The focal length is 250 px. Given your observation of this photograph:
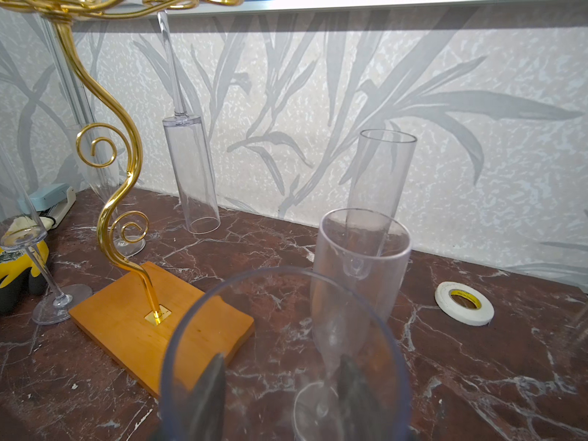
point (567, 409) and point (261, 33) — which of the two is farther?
point (261, 33)

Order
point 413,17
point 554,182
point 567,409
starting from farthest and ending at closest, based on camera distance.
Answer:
point 554,182
point 413,17
point 567,409

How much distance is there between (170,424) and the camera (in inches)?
2.37

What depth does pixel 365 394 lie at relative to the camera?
7.6cm

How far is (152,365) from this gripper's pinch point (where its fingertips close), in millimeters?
247

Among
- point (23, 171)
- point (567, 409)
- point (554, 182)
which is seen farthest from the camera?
point (23, 171)

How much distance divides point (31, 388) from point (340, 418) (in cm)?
33.4

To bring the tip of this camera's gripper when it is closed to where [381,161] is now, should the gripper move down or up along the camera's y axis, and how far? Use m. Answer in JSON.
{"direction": "up", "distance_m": 0.095}

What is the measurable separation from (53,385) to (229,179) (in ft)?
1.548

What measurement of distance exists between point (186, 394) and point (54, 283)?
0.416 meters

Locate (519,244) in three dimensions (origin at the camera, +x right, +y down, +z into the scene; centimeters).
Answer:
(42.2, 4.2, 49.2)

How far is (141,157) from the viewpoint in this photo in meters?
0.237

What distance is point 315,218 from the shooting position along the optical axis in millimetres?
601

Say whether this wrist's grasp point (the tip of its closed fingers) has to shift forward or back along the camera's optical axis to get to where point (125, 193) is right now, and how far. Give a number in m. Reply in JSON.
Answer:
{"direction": "forward", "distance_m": 0.139}

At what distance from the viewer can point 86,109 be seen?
660 mm

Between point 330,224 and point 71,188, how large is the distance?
73.3 cm

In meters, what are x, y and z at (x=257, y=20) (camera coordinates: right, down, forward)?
(-0.069, -0.349, 0.462)

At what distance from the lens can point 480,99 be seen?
1.381 ft

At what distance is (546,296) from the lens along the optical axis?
42.6 centimetres

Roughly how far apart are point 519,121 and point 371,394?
52.0 centimetres

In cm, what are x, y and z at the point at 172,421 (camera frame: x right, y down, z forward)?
(-3.1, 4.8, 6.1)

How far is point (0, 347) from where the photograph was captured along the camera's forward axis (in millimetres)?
284

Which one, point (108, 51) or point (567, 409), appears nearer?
point (567, 409)

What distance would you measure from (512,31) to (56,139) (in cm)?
98.8

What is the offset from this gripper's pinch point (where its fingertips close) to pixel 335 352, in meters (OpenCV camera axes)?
(0.029, 0.021, 0.051)

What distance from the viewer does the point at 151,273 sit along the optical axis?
0.376m

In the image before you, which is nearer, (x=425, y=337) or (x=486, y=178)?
(x=425, y=337)
